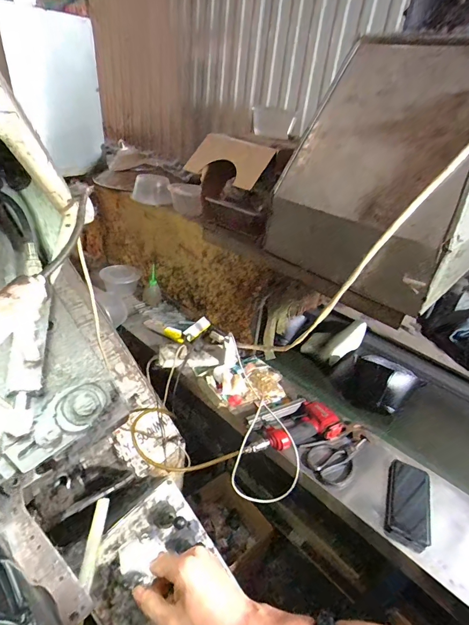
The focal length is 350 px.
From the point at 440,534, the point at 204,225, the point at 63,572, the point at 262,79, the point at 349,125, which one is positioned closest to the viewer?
the point at 63,572

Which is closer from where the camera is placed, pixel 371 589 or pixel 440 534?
pixel 440 534

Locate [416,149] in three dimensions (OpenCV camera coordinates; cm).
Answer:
(37.4, -33.5, 72.4)

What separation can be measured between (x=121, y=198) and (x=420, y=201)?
1.05 metres

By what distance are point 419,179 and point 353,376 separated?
58.4 cm

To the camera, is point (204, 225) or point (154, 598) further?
point (204, 225)

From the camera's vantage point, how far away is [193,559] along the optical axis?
1.281 ft

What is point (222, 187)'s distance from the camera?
106.7 cm

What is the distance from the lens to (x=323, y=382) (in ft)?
3.67

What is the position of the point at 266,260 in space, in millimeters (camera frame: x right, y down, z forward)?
(91, -144, 984)

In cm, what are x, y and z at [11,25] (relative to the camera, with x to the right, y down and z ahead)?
(-70.3, -90.3, 111.0)

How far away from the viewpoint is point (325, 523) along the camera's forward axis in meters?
1.16

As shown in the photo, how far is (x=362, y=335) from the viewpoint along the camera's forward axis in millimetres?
1279

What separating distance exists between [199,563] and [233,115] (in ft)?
5.76

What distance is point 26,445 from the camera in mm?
365

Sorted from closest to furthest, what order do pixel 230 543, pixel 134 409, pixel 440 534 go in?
pixel 440 534 → pixel 134 409 → pixel 230 543

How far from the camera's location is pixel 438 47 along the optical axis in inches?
27.28

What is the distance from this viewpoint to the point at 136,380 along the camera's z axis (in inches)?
40.39

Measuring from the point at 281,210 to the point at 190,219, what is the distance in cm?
38.4

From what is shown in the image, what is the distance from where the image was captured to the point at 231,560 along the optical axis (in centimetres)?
125.4

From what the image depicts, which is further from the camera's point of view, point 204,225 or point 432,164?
point 204,225

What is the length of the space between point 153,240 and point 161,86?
1.23m

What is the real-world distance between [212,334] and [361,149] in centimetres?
69.2
